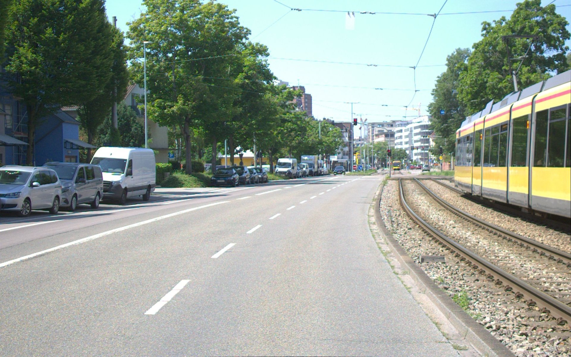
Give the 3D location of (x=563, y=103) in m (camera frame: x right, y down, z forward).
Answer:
(5.96, -1.51, 21.73)

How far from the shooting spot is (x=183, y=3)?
77918 millimetres

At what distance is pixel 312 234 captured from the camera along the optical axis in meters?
21.6

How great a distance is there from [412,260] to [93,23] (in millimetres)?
37094

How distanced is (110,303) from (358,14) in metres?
20.4

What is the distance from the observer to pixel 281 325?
31.2 ft

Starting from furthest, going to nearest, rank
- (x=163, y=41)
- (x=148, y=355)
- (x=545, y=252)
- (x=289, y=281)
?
(x=163, y=41)
(x=545, y=252)
(x=289, y=281)
(x=148, y=355)

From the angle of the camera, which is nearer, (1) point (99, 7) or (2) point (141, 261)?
(2) point (141, 261)

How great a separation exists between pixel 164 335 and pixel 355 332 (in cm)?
172

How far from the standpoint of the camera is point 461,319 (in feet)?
31.4

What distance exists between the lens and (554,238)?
20.8m

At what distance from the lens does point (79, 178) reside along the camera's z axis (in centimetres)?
4038

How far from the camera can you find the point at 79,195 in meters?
39.9

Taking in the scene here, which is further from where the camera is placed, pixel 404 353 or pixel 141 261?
pixel 141 261

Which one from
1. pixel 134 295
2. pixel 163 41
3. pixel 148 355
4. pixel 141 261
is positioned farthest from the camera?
pixel 163 41

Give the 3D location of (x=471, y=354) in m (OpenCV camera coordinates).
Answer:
(1.54, 1.46, 8.35)

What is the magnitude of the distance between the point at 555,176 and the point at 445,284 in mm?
10479

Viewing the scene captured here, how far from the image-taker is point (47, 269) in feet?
47.5

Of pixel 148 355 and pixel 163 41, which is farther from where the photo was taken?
pixel 163 41

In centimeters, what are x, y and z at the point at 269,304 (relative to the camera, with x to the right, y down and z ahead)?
(-15, 140, 1110)

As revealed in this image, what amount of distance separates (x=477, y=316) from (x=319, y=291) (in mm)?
2583

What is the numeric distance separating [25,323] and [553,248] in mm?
11629

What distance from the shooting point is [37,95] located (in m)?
50.5
